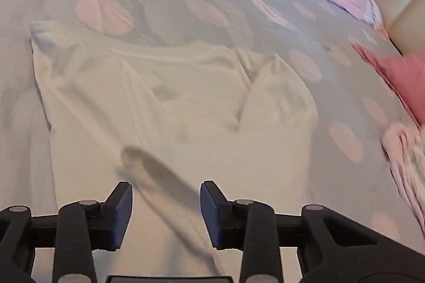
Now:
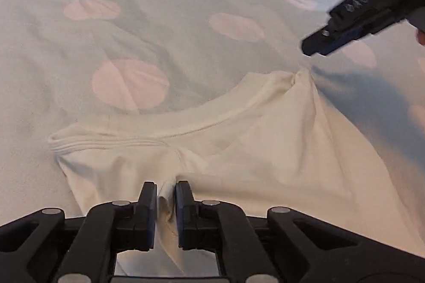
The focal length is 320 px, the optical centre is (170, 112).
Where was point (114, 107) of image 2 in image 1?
[86, 25]
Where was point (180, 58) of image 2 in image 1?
[150, 14]
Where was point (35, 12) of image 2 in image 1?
out of view
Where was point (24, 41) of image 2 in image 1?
out of view
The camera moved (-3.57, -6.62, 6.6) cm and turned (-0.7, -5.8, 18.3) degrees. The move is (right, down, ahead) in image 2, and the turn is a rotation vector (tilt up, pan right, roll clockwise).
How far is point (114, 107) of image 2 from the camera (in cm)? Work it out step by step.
In image 1: (86, 25)
Lens distortion: too large to triangulate
Depth by eye ≈ 27.2 cm
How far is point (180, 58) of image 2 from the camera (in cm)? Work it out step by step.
In image 1: (150, 14)
Lens distortion: too large to triangulate
Depth by eye ≈ 33.2 cm
